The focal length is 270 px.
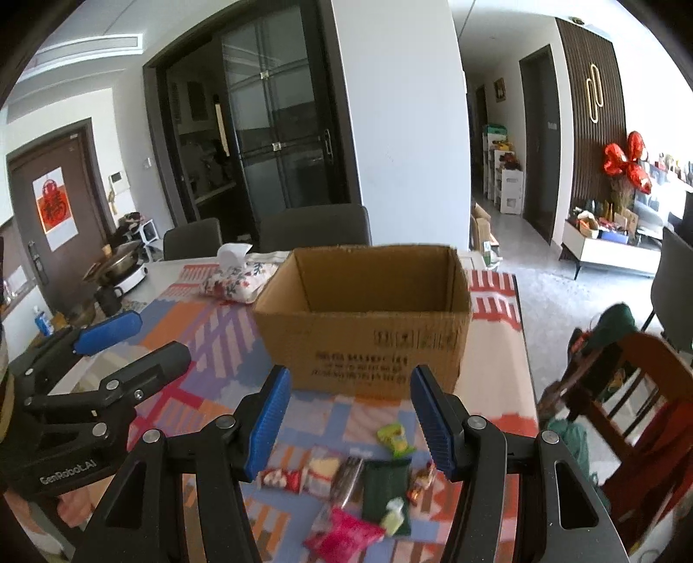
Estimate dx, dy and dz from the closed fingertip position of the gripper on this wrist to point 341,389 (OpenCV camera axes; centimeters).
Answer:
(-1.3, 8.1, 20.3)

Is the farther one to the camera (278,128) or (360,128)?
(278,128)

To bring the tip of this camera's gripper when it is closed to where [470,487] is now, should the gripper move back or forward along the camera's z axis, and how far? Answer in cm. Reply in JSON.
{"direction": "back", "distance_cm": 7.9}

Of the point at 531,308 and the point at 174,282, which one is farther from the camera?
the point at 531,308

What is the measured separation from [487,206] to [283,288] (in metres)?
3.749

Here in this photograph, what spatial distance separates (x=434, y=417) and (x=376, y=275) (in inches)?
12.09

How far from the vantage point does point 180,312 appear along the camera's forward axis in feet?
1.914

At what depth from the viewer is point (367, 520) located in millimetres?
196

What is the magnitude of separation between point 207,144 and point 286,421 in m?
3.345

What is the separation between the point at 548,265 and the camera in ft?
6.018

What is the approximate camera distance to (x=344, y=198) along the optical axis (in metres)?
1.489

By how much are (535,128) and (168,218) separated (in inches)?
154.12

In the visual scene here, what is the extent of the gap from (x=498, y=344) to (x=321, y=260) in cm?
30.4

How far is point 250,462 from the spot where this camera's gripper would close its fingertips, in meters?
0.074

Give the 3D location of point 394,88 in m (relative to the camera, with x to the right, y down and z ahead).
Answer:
(0.213, -1.019, 0.990)

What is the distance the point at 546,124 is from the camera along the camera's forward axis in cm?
180.1

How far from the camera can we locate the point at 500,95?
262.7 centimetres

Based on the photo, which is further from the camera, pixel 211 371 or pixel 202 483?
pixel 211 371

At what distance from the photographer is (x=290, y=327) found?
27.3 centimetres

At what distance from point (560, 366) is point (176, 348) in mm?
1562

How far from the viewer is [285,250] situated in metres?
0.815

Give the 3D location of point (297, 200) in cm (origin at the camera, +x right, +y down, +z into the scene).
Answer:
(-33.5, -62.3, 159.6)

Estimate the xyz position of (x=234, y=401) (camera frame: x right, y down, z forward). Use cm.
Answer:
(-17.3, 15.3, 35.1)

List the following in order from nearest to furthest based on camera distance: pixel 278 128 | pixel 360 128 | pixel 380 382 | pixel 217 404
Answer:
pixel 380 382, pixel 217 404, pixel 360 128, pixel 278 128

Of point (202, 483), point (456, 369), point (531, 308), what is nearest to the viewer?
point (202, 483)

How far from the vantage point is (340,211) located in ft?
2.491

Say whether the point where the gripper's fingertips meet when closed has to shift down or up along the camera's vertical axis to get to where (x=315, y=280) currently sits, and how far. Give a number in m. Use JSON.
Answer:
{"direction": "up", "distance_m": 0.064}
